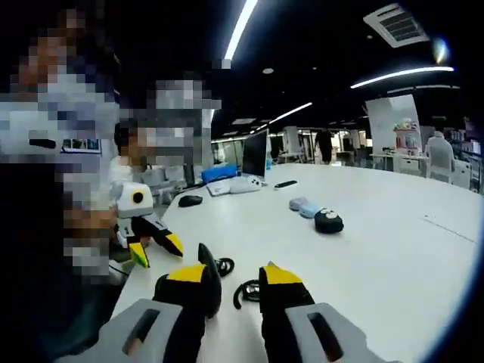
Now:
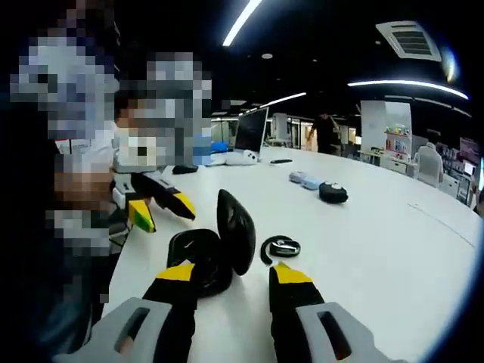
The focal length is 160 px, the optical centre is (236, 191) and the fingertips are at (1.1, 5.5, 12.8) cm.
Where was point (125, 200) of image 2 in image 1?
[127, 243]
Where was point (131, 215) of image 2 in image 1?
[132, 254]
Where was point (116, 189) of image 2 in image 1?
[119, 232]
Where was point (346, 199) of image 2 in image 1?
[342, 228]
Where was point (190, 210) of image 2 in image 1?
[179, 249]
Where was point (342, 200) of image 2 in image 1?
[337, 230]
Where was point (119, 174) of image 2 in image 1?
[120, 219]
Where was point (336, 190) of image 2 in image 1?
[330, 220]
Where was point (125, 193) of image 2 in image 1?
[126, 237]
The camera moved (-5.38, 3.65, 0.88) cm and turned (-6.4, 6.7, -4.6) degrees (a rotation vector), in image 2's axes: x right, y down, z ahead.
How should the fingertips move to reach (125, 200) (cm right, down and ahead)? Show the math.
In image 1: (127, 243)
Lens distortion: too large to triangulate
Depth ~ 17.2 cm
Right of the camera ~ -14.4 cm
Down from the camera ~ 1.3 cm
From the fingertips = (right, down, depth) - fingertips = (-14.4, 1.3, 17.2) - (1.1, 5.5, 12.8) = (-15.5, -4.2, 4.4) cm
Would closing now pinch that exact spot? no
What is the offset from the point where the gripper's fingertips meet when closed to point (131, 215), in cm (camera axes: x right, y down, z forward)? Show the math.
In image 1: (132, 254)
Lens distortion: too large to triangulate
Depth ~ 17.1 cm
Right of the camera ~ -13.3 cm
Down from the camera ~ 3.1 cm
From the fingertips = (right, down, depth) - fingertips = (-13.3, 3.1, 17.1) - (1.1, 5.5, 12.8) = (-14.4, -2.4, 4.3) cm
Would closing now pinch that exact spot? no
